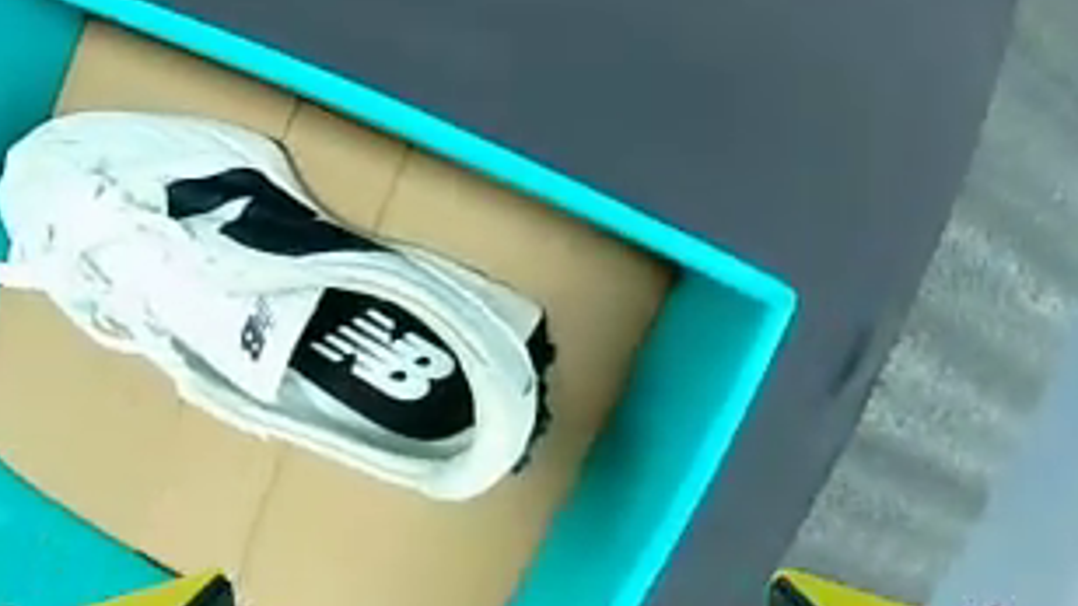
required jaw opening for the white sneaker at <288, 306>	0.092 m
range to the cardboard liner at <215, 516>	0.382 m
